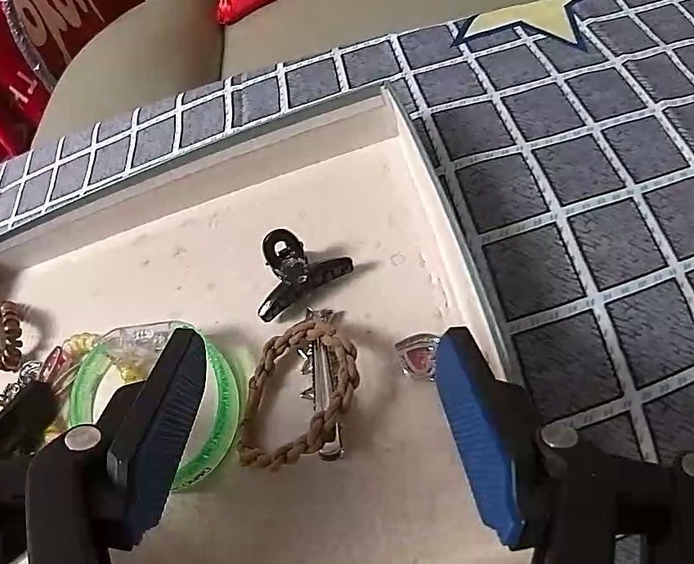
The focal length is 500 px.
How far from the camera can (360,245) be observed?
0.732ft

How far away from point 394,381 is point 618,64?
214 millimetres

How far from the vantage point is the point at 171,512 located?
18.0 cm

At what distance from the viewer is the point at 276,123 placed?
0.236 meters

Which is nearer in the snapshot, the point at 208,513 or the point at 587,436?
the point at 587,436

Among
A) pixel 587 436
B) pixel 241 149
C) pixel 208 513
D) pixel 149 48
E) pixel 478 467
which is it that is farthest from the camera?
pixel 149 48

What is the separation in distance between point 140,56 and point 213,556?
0.569 meters

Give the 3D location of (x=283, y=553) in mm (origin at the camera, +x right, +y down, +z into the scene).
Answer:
(-21, 100, 163)

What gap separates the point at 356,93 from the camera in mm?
230

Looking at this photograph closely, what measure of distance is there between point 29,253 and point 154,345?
14.6 centimetres

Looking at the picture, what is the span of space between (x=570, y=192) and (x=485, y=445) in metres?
0.154

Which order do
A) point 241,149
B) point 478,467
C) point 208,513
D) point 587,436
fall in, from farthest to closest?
1. point 241,149
2. point 208,513
3. point 587,436
4. point 478,467

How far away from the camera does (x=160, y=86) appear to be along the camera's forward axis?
1.615 feet

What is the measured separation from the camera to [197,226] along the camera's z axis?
0.257 m

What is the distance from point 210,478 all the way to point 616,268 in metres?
0.181

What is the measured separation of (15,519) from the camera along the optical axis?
69mm

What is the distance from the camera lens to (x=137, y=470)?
3.07 inches

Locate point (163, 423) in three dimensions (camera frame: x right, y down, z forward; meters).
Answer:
(-0.036, 0.030, 0.094)

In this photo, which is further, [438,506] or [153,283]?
[153,283]

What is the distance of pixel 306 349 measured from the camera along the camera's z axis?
19.7cm

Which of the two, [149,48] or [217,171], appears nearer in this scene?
[217,171]

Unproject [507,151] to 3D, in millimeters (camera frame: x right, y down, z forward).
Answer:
(78, -61, 229)

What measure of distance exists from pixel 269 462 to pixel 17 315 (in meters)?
0.175
